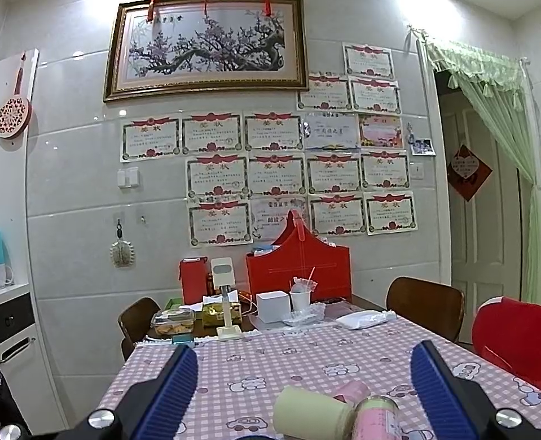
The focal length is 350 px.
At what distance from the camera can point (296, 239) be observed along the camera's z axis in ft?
4.465

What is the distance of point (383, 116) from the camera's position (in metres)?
1.662

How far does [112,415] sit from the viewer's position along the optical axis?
7.3cm

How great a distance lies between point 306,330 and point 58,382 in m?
1.326

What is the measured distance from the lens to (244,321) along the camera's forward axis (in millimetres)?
1156

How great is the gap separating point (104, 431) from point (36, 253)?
1.716 m

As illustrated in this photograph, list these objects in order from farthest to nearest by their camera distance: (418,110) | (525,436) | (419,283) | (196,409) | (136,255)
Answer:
1. (418,110)
2. (136,255)
3. (419,283)
4. (196,409)
5. (525,436)

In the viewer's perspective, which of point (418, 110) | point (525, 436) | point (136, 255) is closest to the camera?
point (525, 436)

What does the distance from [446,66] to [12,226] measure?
244.1 cm

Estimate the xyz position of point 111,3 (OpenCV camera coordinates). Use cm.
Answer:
(-86.4, -116.5, 145.6)

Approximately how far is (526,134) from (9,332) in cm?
304.5

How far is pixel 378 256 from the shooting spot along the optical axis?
1642mm

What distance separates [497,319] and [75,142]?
1795 millimetres

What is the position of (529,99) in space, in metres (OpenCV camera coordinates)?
(1.752, -0.900, 1.826)

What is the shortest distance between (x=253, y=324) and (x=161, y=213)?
691mm

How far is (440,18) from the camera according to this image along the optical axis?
5.784 feet

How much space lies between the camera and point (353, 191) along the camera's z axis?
5.341 ft

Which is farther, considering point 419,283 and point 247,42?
point 247,42

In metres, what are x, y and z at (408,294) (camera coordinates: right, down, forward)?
(0.513, 0.273, 1.211)

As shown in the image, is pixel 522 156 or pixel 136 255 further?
pixel 522 156

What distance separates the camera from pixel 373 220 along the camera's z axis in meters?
1.640

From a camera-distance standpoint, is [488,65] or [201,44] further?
[488,65]

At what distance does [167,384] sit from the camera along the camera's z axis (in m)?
0.091
